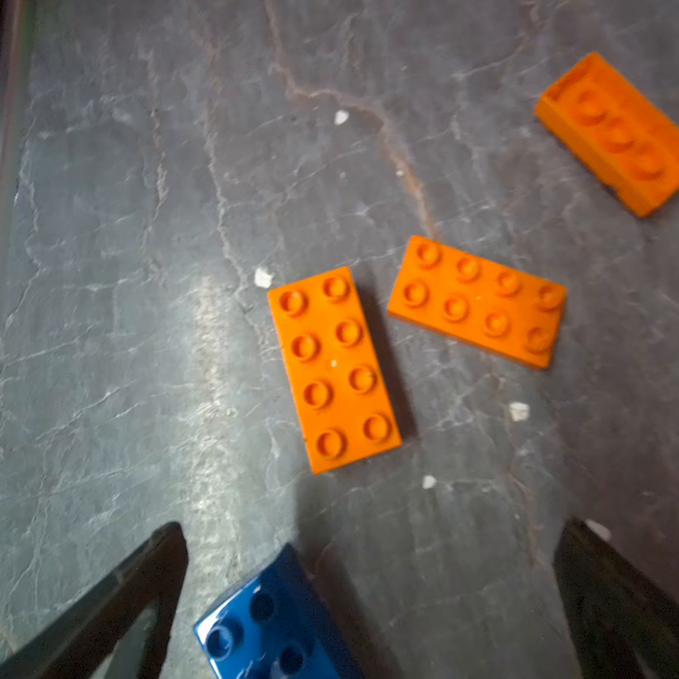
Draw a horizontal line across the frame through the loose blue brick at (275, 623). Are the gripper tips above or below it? above
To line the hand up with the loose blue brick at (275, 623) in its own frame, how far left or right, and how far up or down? left by 2.6 cm / down by 4.2 cm
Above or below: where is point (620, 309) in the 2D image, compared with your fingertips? above
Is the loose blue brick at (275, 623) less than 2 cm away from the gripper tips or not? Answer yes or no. no
